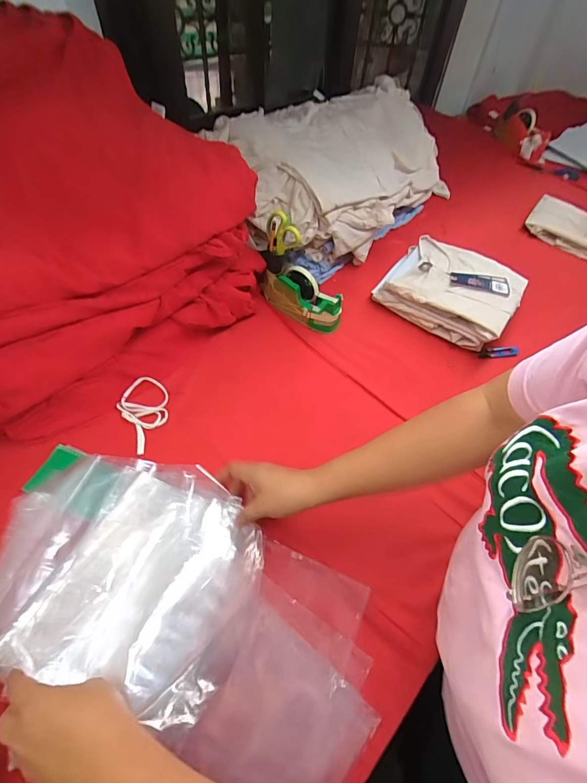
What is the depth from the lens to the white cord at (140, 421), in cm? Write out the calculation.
Edges: (142, 376), (142, 456)
Actual size parallel to the image plane ≈ 13.6 cm
Size in pixels = 456 − 376 = 80 px
Focal length ≈ 380 px
Depth = focal length × actual size ÷ size in pixels = 380 × 13.6 ÷ 80 = 64.6 cm
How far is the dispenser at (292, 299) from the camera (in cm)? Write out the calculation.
Edges: (264, 275), (340, 321)
Actual size parallel to the image plane ≈ 18.7 cm
Size in pixels = √((340 − 264)² + (321 − 275)²) = 89 px
Depth = focal length × actual size ÷ size in pixels = 380 × 18.7 ÷ 89 = 79.8 cm
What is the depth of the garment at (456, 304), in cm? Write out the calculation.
Edges: (395, 264), (509, 321)
Actual size parallel to the image plane ≈ 28.8 cm
Size in pixels = √((509 − 395)² + (321 − 264)²) = 127 px
Depth = focal length × actual size ÷ size in pixels = 380 × 28.8 ÷ 127 = 86.2 cm
